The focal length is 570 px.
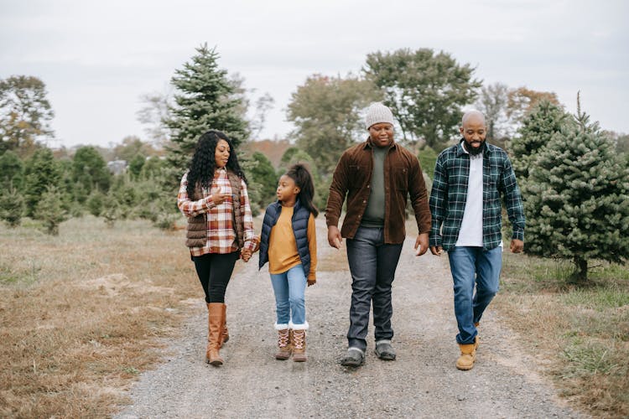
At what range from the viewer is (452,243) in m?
5.00

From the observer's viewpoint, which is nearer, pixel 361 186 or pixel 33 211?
pixel 361 186

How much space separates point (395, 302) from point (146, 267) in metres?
4.62

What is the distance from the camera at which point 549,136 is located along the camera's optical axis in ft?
36.4

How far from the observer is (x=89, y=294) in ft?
25.3

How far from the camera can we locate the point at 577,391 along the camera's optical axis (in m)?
4.21

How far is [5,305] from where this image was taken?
7.02 meters

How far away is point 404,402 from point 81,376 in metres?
2.57

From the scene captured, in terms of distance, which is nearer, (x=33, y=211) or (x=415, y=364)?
(x=415, y=364)

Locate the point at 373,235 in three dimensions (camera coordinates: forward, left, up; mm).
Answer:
(5113, -528, -236)

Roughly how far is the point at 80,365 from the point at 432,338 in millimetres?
3384

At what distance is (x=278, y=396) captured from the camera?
14.5 feet

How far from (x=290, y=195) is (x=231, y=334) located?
6.21ft

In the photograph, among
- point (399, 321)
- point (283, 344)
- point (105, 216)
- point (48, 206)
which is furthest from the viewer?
point (105, 216)

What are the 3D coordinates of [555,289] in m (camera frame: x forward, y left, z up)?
(7.88, -3.32, -1.10)

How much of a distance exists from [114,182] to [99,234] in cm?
1237

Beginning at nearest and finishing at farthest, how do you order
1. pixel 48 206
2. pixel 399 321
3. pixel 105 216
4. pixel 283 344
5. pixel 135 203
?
pixel 283 344, pixel 399 321, pixel 48 206, pixel 105 216, pixel 135 203

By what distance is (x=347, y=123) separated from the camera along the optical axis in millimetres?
38375

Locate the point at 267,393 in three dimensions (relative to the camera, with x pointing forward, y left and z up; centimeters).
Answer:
(448, 36, -144)

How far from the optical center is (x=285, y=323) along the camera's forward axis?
541 centimetres

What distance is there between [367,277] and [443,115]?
142ft

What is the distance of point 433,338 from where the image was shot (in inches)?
233
